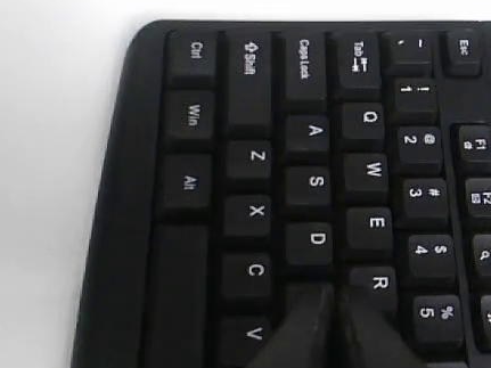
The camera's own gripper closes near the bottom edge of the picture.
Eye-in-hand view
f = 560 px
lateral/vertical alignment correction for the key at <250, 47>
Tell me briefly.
1.1 in to the left and 2.1 in up, roughly.
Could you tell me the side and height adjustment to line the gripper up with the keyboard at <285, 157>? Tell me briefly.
0.6 in to the left and 0.8 in up.
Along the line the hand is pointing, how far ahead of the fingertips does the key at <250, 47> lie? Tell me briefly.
About 4.0 in along the axis.
